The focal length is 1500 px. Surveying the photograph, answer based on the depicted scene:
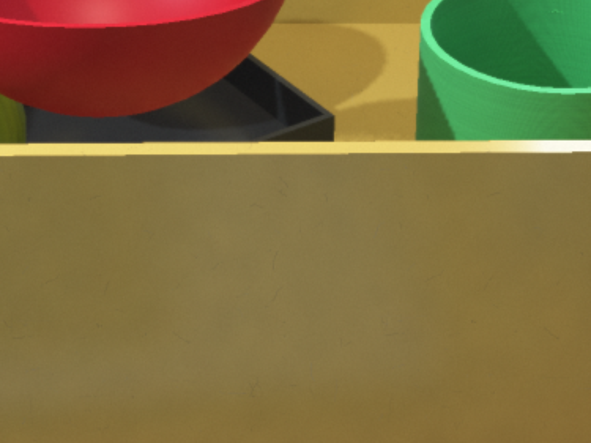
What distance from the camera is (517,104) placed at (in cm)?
44.3

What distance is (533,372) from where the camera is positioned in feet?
1.305

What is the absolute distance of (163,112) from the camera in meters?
0.599

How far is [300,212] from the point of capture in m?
0.368

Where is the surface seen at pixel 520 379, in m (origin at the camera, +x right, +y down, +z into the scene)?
(0.060, 0.042, 0.399)

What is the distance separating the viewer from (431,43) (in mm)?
464

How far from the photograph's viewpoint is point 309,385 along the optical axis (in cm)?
40.0

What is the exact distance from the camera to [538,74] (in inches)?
20.67

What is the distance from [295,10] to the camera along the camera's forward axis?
66.4 cm

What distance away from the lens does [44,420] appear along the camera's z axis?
1.334 feet
